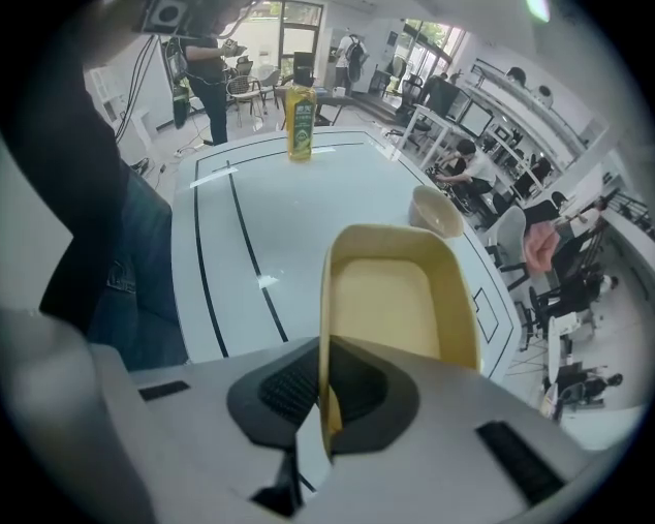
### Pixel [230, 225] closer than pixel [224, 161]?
yes

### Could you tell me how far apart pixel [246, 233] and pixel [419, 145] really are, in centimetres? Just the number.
331.7

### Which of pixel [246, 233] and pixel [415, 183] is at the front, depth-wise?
pixel [246, 233]

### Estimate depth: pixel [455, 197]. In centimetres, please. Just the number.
163.4

